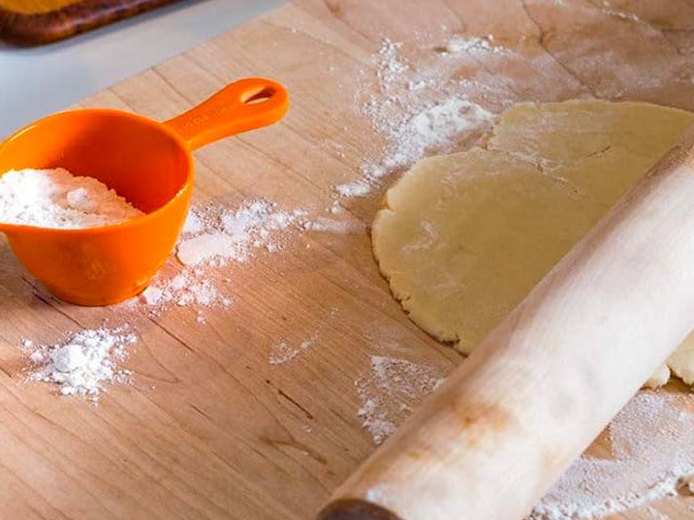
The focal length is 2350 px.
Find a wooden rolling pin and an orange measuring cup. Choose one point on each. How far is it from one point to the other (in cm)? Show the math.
Wooden rolling pin: at (676, 247), depth ≈ 85.1 cm
Orange measuring cup: at (132, 176), depth ≈ 92.9 cm
Gap in the image plane ≈ 21.3 cm
Depth gap = 92.9 − 85.1 = 7.8 cm
Distance = √(gap in the image plane² + depth gap²) = √(21.3² + 7.8²) = 22.7 cm
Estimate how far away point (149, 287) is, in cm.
92.4
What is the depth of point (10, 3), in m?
1.115
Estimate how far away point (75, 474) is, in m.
0.853
